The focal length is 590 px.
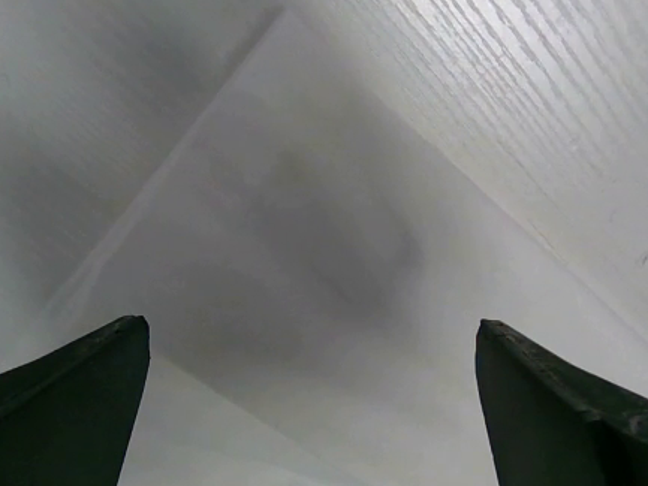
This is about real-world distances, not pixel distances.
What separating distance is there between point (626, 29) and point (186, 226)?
138 mm

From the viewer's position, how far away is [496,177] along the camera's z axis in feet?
0.583

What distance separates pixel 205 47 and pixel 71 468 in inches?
4.32

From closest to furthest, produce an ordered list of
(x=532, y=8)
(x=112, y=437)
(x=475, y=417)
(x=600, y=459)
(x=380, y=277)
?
(x=600, y=459)
(x=112, y=437)
(x=532, y=8)
(x=380, y=277)
(x=475, y=417)

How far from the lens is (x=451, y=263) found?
0.622 feet

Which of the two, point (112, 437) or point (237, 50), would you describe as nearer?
point (112, 437)

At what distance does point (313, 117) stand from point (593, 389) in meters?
0.107

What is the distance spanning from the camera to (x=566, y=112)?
17.0 centimetres

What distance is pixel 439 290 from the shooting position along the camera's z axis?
7.64 inches

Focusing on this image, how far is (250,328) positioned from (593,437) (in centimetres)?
13.5

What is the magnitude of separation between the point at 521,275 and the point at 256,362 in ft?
0.311

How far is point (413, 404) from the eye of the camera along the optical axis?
214 mm

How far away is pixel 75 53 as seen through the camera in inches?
6.32

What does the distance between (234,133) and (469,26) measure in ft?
0.234

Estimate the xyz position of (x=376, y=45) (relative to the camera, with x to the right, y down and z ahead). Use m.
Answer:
(0.014, -0.054, 0.161)

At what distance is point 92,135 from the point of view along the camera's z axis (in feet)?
0.558

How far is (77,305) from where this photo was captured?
0.194 metres

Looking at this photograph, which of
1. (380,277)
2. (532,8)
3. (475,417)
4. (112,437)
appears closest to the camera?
(112,437)

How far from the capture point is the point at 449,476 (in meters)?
0.230

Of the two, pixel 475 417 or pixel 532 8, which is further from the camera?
pixel 475 417

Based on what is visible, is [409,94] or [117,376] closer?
[117,376]

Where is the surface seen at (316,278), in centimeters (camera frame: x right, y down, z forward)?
(-0.2, 1.2, 19.1)

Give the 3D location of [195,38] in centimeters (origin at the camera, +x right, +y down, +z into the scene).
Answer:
(-3.4, -5.5, 15.9)
